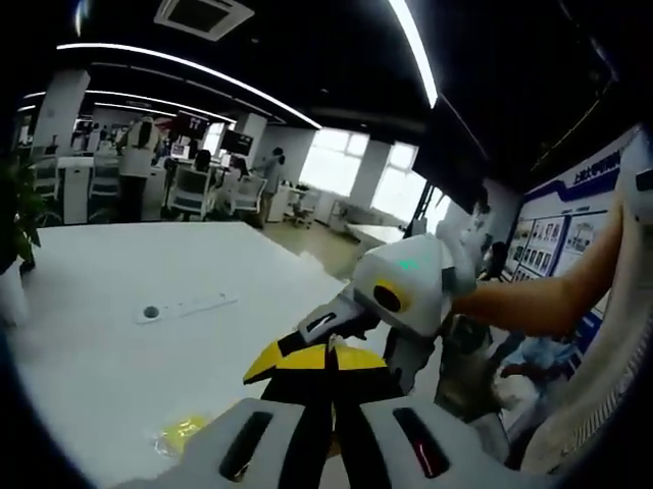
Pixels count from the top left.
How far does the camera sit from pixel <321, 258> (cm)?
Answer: Seen from the camera, pixel <321, 258> lies at a depth of 328.9 centimeters.
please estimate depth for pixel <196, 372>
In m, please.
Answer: Relative to the camera, pixel <196, 372> sits at a depth of 0.284 meters.
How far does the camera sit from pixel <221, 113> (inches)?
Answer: Pixel <221, 113> has a depth from the camera of 208.9 inches.
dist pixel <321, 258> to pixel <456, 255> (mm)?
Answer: A straight line from pixel <321, 258> to pixel <456, 255> would be 3177 millimeters long.
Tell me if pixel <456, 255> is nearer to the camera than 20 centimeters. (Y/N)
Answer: Y
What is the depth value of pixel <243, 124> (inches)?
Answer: The estimated depth of pixel <243, 124> from the camera is 211.2 inches.
